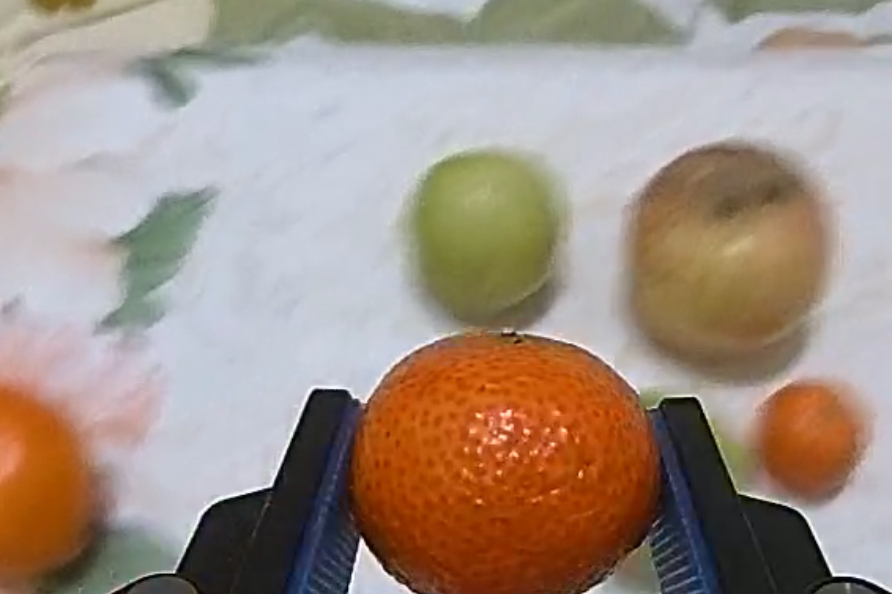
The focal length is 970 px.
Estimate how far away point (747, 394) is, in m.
0.33
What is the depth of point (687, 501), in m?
0.10
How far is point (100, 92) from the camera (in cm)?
40.1
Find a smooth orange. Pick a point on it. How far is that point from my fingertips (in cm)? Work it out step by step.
Where the fingertips would meet: at (505, 426), depth: about 13.1 cm
Smooth orange: at (500, 471), depth: about 9.6 cm
Forward = object depth - fingertip depth = 9.6 - 13.1 = -3.5 cm
Right of the fingertips: about 0.0 cm
Down from the fingertips: about -0.4 cm
Total distance = sqrt(forward^2 + right^2 + down^2) = sqrt((-3.5)^2 + 0.0^2 + (-0.4)^2) = 3.5 cm
